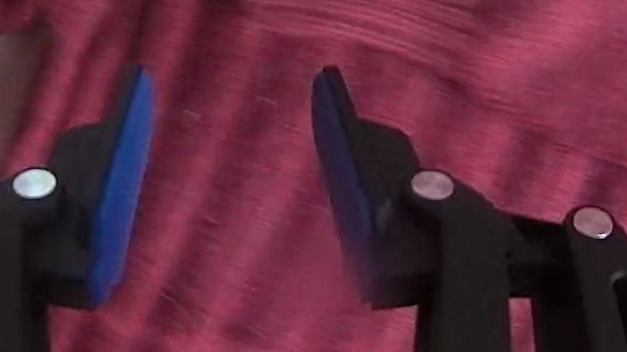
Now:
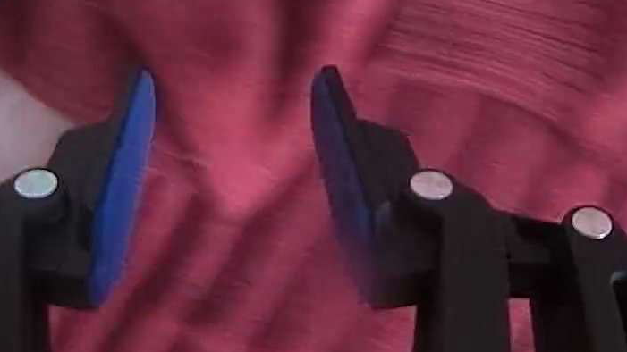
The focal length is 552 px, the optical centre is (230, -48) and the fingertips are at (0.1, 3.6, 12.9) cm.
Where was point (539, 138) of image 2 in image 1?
[427, 89]
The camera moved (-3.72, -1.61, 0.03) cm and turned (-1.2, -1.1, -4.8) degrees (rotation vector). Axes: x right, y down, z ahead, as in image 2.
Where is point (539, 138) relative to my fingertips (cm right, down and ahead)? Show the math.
Same point in image 1: (427, 89)
Lens distortion: too large to triangulate
Estimated depth ≈ 13.1 cm
Right of the camera ≈ 8.7 cm
Down from the camera ≈ 5.2 cm
From the fingertips = (right, down, depth) - fingertips = (8.7, 5.2, 13.1) - (0.1, 3.6, 12.9) = (8.6, 1.6, 0.2) cm
Between the fingers? no
